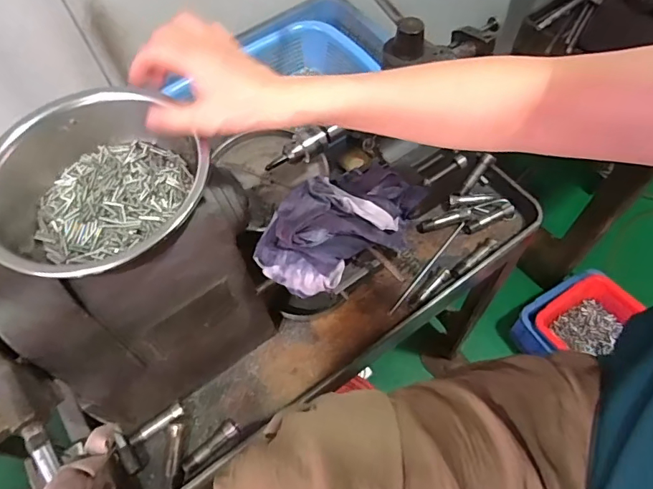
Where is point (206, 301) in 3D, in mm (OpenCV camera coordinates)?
(-130, 61, 503)

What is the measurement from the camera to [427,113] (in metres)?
0.36

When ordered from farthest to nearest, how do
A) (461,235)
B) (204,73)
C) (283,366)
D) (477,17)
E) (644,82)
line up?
(477,17), (461,235), (283,366), (204,73), (644,82)

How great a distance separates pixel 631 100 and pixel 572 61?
6.3 centimetres

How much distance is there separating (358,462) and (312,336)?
0.32 m

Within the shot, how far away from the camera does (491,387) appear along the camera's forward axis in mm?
422

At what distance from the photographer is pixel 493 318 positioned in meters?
1.38

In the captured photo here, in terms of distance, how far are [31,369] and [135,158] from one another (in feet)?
0.69

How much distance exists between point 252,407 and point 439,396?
297 mm

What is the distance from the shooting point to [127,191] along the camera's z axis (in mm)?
413

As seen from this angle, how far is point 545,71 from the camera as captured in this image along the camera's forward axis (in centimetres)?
33.9

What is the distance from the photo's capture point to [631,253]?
56.49 inches

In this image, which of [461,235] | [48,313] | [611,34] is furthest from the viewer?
[611,34]

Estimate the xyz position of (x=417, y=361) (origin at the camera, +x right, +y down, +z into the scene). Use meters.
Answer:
(0.251, 0.325, 1.291)

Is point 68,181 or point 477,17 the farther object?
point 477,17

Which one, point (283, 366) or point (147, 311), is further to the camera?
point (283, 366)

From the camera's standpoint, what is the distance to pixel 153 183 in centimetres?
41.9

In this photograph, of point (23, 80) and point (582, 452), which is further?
point (23, 80)

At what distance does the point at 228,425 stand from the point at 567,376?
15.38 inches

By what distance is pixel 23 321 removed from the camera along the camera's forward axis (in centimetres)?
38.7

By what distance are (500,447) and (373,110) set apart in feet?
0.92

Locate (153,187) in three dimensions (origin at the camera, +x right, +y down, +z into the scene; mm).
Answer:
(-154, -51, 417)

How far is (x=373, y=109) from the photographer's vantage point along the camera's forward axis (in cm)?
36.0
